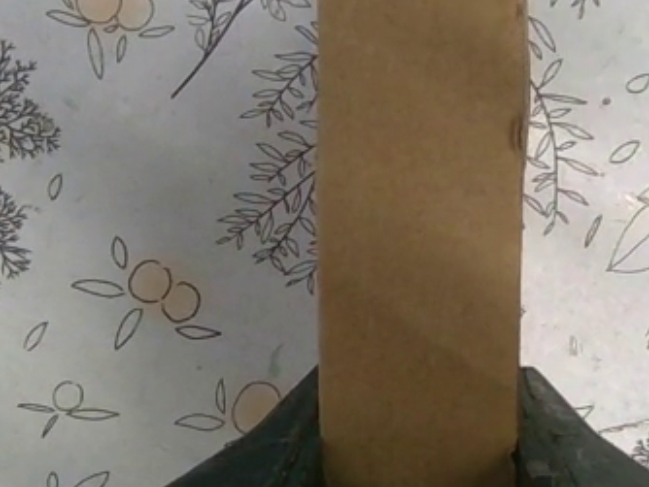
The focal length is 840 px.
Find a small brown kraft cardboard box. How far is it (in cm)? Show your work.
Pixel: (422, 18)
Endpoints: (321, 326), (518, 328)
Span in the image = sqrt((518 - 321)**2 + (328 - 326)**2) = 197 px
Physical span ~ 2.3 cm
Distance from the camera = focal length * physical span / span in the image = 840 * 2.3 / 197 = 9.8 cm
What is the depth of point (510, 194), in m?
0.10
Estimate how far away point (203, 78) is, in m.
0.18
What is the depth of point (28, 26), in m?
0.17
